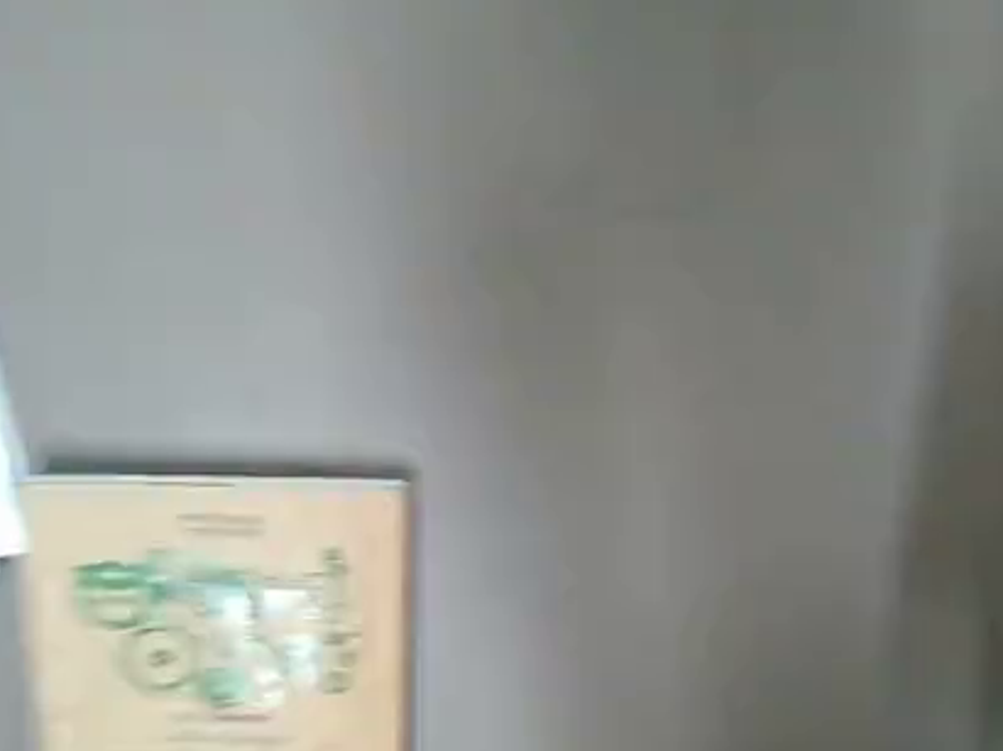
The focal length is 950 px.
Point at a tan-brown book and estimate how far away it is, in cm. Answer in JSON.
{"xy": [218, 698], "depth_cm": 45.7}
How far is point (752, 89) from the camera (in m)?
0.425
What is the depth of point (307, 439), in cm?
44.2
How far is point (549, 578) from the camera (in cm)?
47.5
